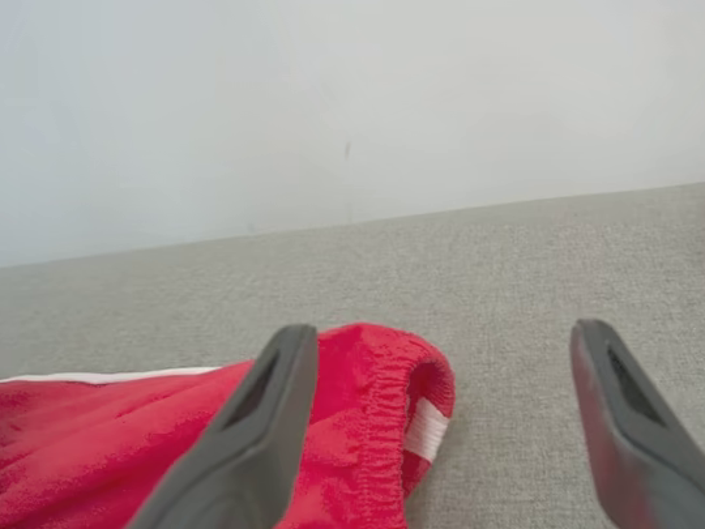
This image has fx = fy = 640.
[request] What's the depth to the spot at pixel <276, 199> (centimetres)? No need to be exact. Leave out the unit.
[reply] 66
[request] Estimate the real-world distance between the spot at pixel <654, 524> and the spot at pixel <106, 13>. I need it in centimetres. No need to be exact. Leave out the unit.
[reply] 65
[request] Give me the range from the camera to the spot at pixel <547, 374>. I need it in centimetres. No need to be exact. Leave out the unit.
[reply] 25
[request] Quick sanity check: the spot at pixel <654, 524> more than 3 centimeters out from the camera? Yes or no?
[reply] Yes
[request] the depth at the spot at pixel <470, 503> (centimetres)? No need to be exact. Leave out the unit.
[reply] 21
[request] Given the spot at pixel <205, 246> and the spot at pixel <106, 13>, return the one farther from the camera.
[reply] spot at pixel <106, 13>
